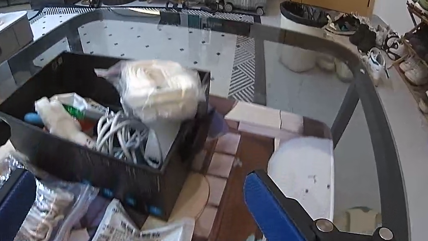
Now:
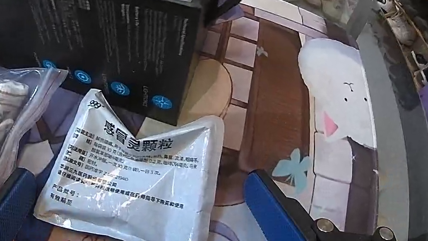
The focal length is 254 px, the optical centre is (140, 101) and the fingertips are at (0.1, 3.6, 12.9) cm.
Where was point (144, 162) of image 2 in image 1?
out of view
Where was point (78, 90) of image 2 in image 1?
[105, 197]
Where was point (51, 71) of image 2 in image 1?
[88, 187]
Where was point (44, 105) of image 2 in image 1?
[84, 209]
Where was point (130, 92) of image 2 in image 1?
[136, 204]
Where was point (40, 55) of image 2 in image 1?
[80, 175]
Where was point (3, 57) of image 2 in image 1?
[53, 170]
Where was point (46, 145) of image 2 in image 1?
[85, 231]
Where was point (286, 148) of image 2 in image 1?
[244, 234]
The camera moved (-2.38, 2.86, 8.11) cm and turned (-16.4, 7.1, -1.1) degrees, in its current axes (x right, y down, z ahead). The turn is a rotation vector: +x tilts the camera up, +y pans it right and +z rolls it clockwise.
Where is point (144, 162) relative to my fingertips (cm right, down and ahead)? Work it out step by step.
Match in image 1: out of view, so can't triangulate
Depth by eye ≈ 11.3 cm
Right of the camera = (x − centre x) × depth / focal length = (144 − 140) × 11.3 / 254 = 0.2 cm
Down from the camera = (y − centre y) × depth / focal length = (162 − 101) × 11.3 / 254 = 2.7 cm
From the fingertips = (right, down, depth) − fingertips = (0.2, 2.7, 11.3) − (0.1, 3.6, 12.9) = (0.1, -0.9, -1.6) cm
Is that point where the fingertips would close? maybe
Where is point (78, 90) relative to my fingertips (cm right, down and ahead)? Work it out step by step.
Match in image 1: (105, 197)
Lens distortion: too large to triangulate
Depth by eye ≈ 14.2 cm
Right of the camera ≈ -3.6 cm
Down from the camera ≈ -0.7 cm
From the fingertips = (right, down, depth) − fingertips = (-3.6, -0.7, 14.2) − (0.1, 3.6, 12.9) = (-3.7, -4.3, 1.3) cm
Is that point where the fingertips would close? no
